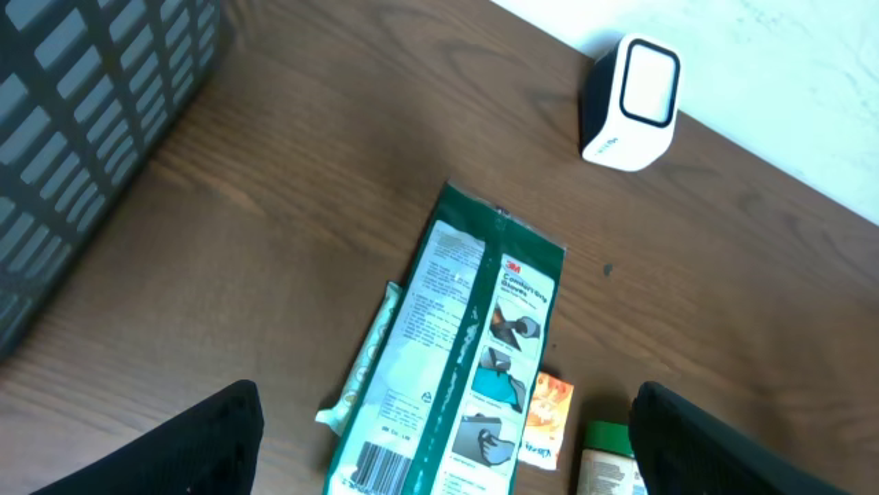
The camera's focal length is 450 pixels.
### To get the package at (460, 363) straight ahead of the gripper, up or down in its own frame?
down

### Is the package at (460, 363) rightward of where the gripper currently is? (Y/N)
Y

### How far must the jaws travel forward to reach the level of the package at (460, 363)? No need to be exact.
21 cm

